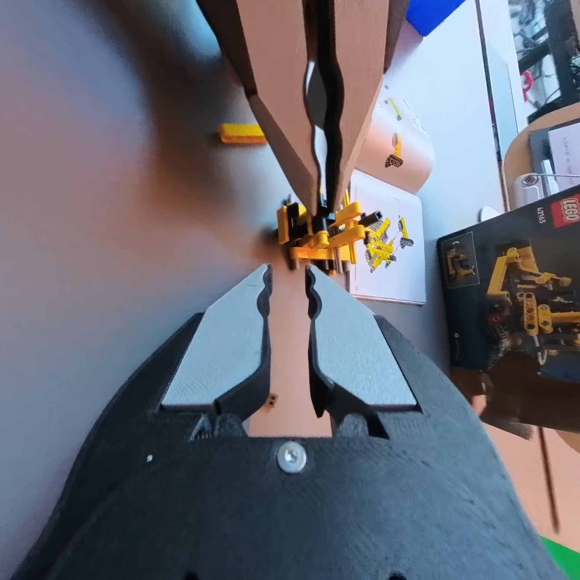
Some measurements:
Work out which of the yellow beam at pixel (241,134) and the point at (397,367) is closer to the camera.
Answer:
the point at (397,367)
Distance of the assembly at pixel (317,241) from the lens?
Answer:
148 mm
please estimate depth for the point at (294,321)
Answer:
172 mm
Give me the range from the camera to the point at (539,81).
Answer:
2865 mm
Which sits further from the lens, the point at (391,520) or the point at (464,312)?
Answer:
the point at (464,312)
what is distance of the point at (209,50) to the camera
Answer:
170 mm
